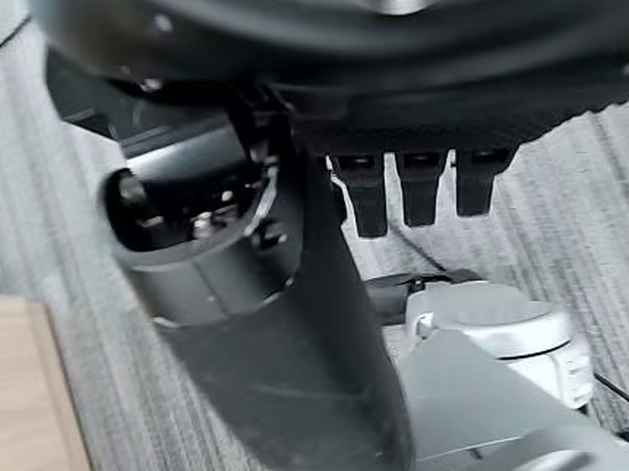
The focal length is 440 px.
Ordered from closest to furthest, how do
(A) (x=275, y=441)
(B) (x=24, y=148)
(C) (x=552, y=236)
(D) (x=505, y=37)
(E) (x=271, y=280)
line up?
(D) (x=505, y=37)
(E) (x=271, y=280)
(A) (x=275, y=441)
(C) (x=552, y=236)
(B) (x=24, y=148)

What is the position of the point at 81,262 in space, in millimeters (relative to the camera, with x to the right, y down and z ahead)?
(-365, 46, 759)

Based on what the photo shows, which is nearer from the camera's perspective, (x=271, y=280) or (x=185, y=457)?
(x=271, y=280)

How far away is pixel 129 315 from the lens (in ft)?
2.408

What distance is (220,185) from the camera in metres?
0.067

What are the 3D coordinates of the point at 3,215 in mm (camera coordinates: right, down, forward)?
(-499, -28, 799)

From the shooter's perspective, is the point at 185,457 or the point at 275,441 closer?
the point at 275,441

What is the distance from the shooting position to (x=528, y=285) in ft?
1.835

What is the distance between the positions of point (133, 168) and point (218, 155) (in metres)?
0.013

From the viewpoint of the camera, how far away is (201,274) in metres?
0.067

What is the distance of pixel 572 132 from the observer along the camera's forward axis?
573 mm

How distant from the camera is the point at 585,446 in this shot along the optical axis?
12.6cm

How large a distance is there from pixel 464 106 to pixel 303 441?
0.269ft

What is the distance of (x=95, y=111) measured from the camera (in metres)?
0.071

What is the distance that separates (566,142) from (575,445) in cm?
55.3

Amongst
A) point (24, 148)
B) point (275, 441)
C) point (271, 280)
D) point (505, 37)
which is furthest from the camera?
point (24, 148)

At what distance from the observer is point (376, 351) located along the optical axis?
9.5cm

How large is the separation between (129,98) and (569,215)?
61.5 centimetres

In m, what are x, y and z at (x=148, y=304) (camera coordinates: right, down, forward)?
(-0.027, 0.012, 0.076)

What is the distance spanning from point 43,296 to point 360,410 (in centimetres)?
80.0

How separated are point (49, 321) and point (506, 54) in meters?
0.841

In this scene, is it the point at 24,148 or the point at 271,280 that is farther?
the point at 24,148

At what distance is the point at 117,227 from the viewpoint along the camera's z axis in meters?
0.072
